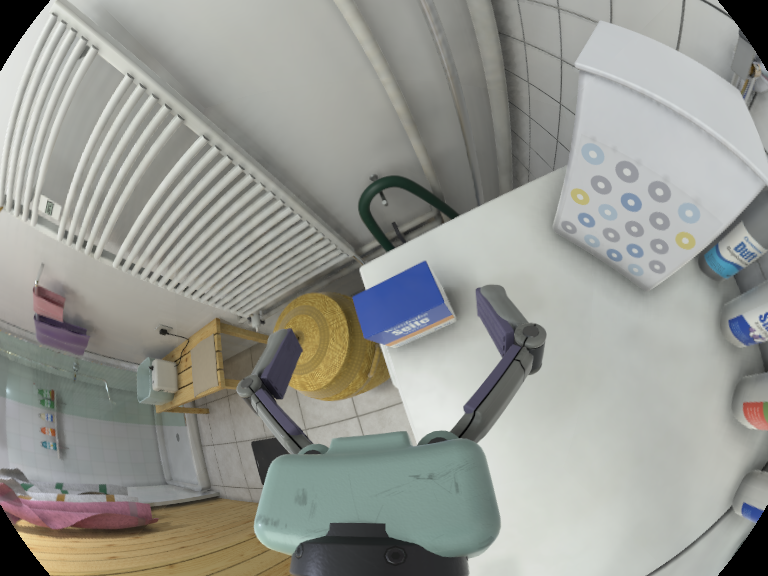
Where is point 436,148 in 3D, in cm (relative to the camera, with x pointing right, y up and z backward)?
(16.1, 42.7, -72.6)

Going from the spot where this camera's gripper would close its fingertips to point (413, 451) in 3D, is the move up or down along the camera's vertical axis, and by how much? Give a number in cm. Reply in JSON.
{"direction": "down", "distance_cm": 1.9}

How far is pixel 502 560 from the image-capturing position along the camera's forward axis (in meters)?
0.165

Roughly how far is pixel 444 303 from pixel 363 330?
0.077m

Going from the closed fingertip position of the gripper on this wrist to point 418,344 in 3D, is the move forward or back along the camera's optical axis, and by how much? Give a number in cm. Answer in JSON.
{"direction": "forward", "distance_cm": 17.0}

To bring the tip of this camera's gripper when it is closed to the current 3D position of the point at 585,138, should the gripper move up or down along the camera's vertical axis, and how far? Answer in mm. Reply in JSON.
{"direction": "up", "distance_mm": 127}

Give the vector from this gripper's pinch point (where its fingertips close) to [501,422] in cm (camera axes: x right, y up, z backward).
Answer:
(12.3, -12.4, -10.5)

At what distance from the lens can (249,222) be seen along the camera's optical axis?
2.065 feet

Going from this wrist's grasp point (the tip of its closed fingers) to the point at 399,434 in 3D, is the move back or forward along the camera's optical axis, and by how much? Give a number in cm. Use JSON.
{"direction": "back", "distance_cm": 7.1}

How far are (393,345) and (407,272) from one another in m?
0.093

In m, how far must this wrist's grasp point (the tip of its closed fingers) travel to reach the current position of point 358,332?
0.692

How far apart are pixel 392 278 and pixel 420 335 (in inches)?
3.24

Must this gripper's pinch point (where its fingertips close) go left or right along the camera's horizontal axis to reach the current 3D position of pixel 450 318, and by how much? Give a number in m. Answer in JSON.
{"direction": "right", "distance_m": 0.070}

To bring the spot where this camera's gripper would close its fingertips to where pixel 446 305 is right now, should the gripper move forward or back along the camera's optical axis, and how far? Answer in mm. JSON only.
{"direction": "forward", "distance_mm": 101}

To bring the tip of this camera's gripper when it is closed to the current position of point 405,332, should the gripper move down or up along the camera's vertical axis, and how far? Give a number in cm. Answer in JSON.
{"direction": "down", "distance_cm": 2.8}

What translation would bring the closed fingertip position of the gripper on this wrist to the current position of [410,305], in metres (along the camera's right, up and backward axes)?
(0.024, 0.001, -0.103)

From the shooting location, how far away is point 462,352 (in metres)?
0.276

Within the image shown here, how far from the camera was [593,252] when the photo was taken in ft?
0.776

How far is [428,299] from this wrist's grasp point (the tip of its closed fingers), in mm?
106

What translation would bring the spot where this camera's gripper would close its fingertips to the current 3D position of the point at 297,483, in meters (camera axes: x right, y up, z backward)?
(-0.019, -0.028, 0.082)
